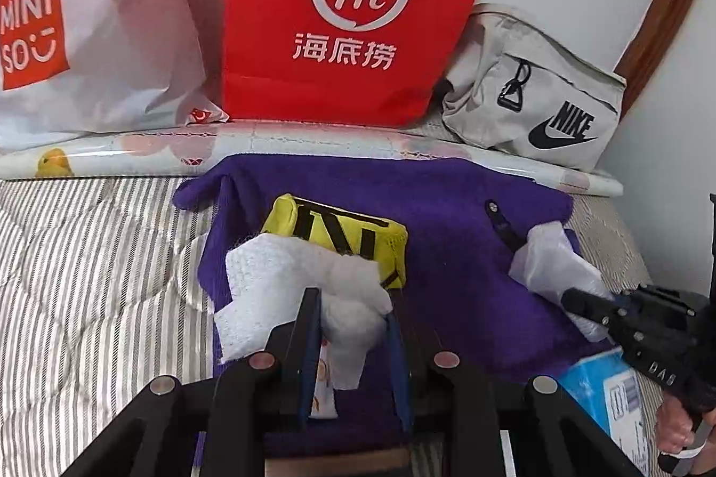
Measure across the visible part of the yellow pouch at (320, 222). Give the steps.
Real span ~ 10.3 cm
Edge pixels: (274, 201), (405, 262)
Span in pixels = sqrt((405 - 274)**2 + (262 - 201)**2) = 145 px
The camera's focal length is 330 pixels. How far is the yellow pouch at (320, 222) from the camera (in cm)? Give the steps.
Depth = focal length * real span / span in pixels = 330 * 10.3 / 145 = 23.4 cm
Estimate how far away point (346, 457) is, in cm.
11.8
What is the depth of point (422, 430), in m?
0.062
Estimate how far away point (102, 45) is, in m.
0.157
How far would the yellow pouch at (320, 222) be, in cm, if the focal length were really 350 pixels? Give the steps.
Depth = focal length * real span / span in pixels = 350 * 10.3 / 145 = 24.9 cm
